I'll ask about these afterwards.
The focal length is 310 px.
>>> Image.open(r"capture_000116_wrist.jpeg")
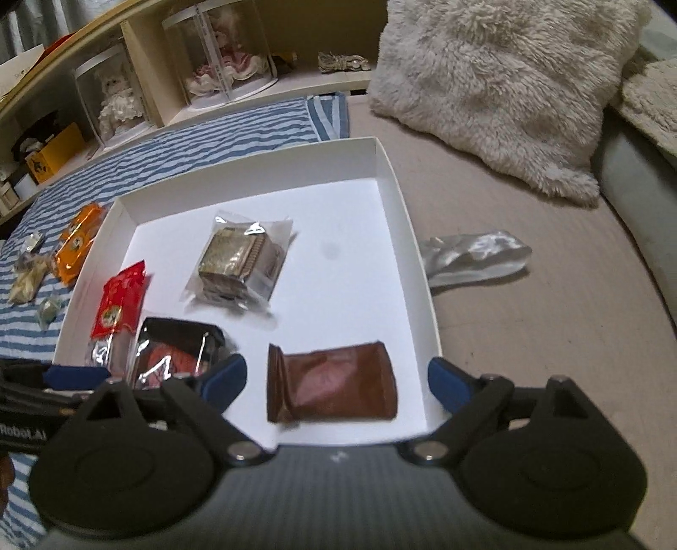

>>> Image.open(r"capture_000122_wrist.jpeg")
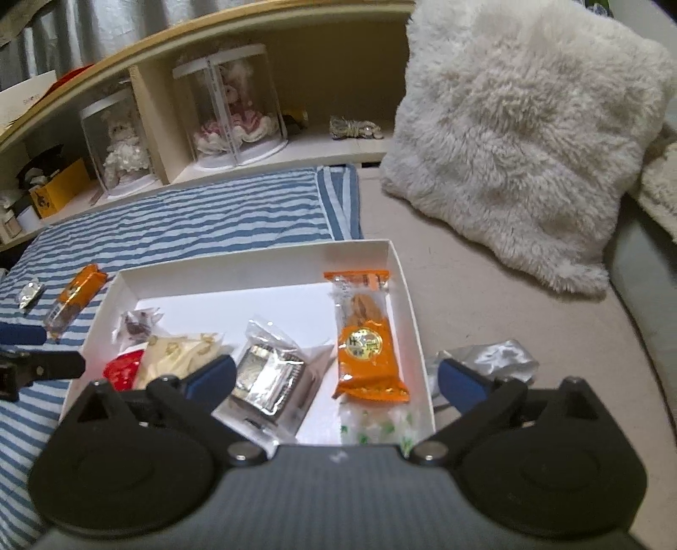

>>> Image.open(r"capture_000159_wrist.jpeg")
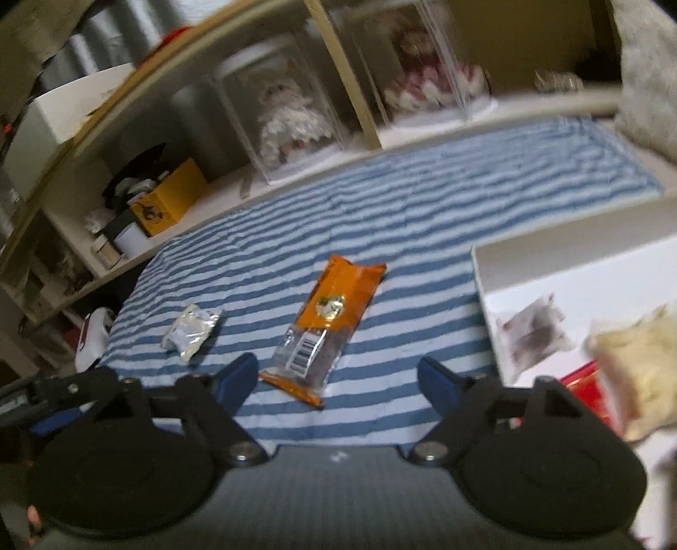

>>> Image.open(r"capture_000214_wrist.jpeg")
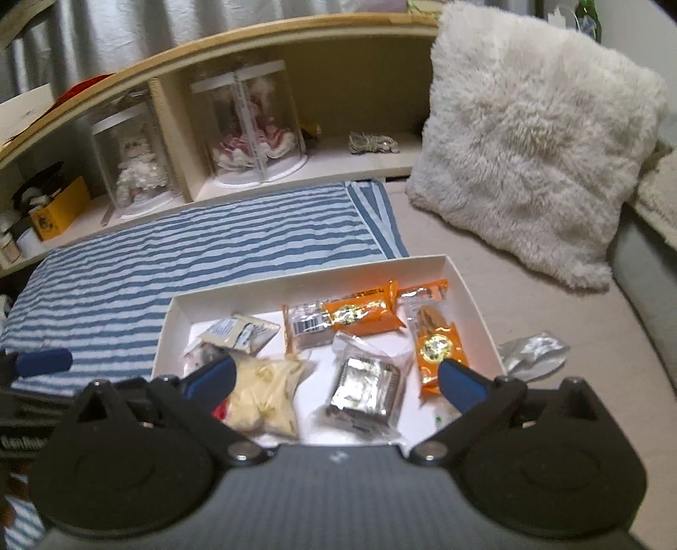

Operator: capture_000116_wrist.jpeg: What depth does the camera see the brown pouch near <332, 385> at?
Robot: 20.1 centimeters.
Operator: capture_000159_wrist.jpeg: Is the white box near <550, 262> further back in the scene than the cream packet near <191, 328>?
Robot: No.
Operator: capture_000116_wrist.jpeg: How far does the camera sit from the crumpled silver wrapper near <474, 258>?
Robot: 26.2 centimeters.
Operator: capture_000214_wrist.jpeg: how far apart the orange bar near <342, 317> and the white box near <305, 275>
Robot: 6.4 centimeters.
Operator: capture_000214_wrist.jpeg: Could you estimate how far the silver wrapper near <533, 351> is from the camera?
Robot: 29.7 centimeters.
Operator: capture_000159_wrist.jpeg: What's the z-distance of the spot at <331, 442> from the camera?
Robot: 19.6 centimeters.
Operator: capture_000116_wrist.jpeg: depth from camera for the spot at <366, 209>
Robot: 30.4 centimeters.
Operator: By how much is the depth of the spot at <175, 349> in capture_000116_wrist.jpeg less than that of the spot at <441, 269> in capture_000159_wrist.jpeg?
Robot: 5.2 centimeters.
